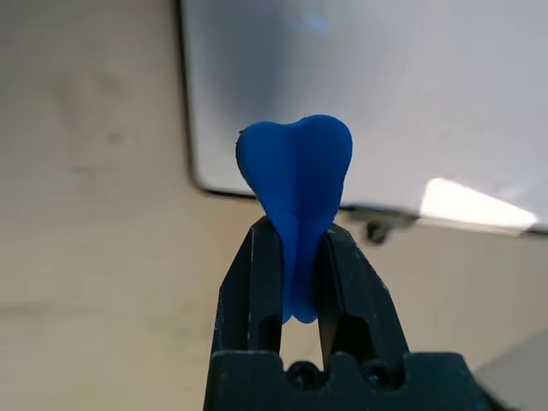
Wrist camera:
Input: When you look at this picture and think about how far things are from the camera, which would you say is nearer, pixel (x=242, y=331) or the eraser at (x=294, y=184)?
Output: Pixel (x=242, y=331)
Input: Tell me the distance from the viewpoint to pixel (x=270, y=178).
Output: 0.100 m
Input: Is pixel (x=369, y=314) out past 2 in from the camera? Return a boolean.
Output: True
